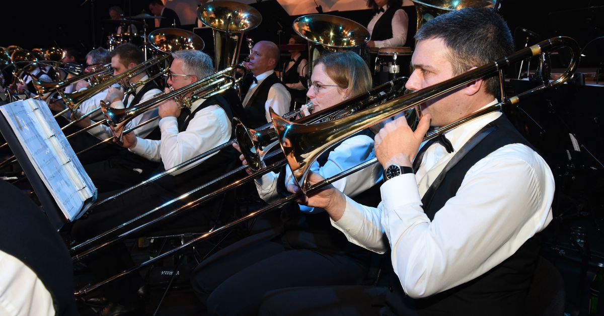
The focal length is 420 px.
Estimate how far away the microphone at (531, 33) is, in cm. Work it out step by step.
Edges: (519, 29), (540, 37)
Actual size across the line of sight ≈ 21.2 cm
Size in the image = sqrt((540 - 519)^2 + (37 - 29)^2) = 22 px
Distance = focal length * actual size / size in the image = 420 * 21.2 / 22 = 404.7 cm
